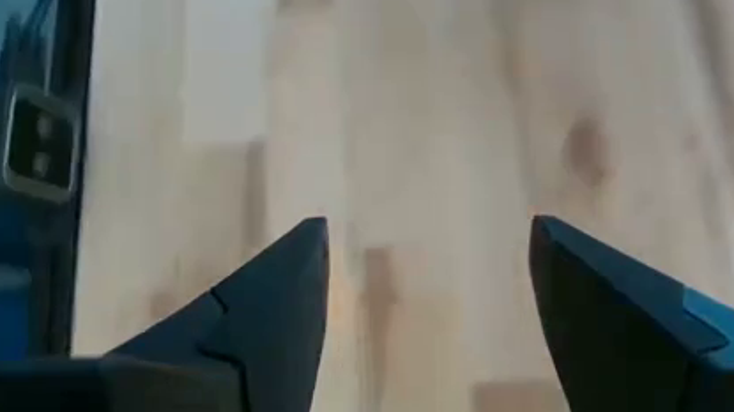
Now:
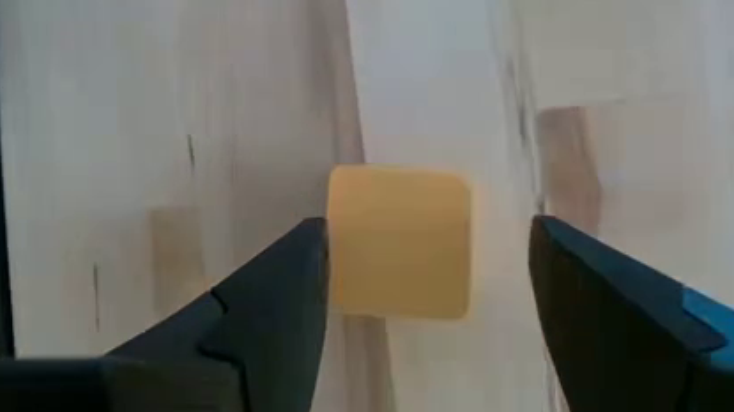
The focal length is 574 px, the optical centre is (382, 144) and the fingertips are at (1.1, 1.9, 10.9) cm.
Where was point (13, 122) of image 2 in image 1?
[87, 241]
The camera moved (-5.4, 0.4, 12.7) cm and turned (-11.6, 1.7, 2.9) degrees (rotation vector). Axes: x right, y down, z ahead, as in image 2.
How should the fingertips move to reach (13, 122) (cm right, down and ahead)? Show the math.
Same point in image 1: (87, 241)
Lens distortion: small
Without the rotation = (87, 241) rotated by (11.6, -1.7, -2.9) degrees = (72, 140)
Shift in x = 72 - 13 = 59 px
Pixels from centre = 72 - 382 = -310 px
Depth = (focal length * move right - pixels from centre * move ahead) / shift = (574 * (-5.4) - (-310) * 12.7) / 59 = (-3099.6 - (-3937)) / 59 = 837.4 / 59 = 14.2 cm
Right of the camera ≈ -9.3 cm
Down from the camera ≈ -0.5 cm
Offset = (right, down, depth) - fingertips = (-9.3, -0.5, 14.2) - (1.1, 1.9, 10.9) = (-10.4, -2.4, 3.3) cm
Between the fingers? no
